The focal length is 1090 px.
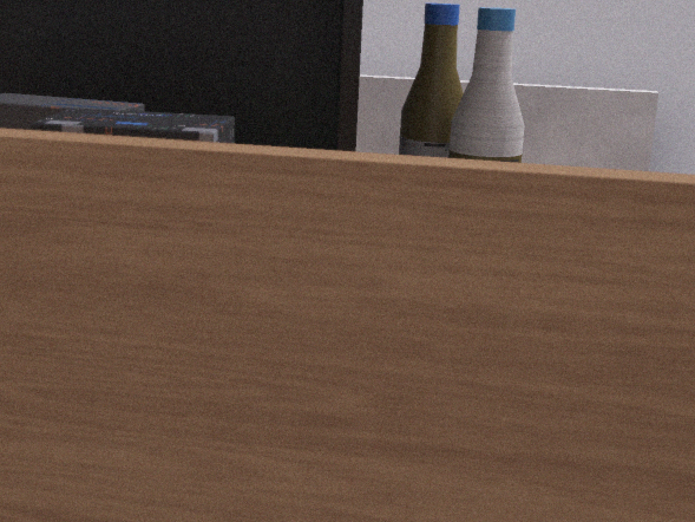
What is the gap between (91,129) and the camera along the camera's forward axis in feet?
1.775

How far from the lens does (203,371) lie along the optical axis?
1.418ft

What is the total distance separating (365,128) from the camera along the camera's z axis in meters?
1.449

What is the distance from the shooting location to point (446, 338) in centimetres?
41.4

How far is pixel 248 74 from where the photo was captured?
1024 mm

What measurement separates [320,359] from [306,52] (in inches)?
25.21

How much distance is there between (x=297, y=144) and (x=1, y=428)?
0.624 metres

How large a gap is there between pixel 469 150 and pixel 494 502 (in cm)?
49.8

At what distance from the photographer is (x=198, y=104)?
3.380 feet

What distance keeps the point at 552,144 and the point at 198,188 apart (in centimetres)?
106.3

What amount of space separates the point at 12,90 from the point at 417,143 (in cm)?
39.1

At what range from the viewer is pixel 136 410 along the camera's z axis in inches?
17.36

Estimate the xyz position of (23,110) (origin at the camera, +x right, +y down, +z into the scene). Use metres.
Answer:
(-0.188, -0.087, 0.624)

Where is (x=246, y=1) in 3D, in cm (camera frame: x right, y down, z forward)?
(-9.4, -24.0, 100.6)

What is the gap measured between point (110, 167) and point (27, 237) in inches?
1.84

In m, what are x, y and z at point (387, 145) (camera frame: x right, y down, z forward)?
(0.053, -0.153, 1.450)

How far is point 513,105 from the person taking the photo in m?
0.888

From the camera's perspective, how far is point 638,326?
40.2cm
